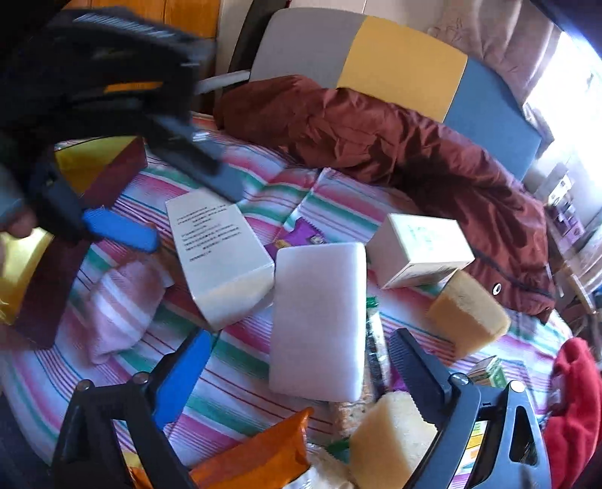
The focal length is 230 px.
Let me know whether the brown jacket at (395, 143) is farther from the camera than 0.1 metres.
yes
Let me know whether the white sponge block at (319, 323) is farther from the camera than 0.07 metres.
yes
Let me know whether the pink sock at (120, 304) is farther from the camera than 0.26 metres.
no
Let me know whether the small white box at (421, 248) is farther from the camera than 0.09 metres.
yes
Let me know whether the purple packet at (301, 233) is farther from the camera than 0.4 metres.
no
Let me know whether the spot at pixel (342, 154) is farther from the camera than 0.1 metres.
yes
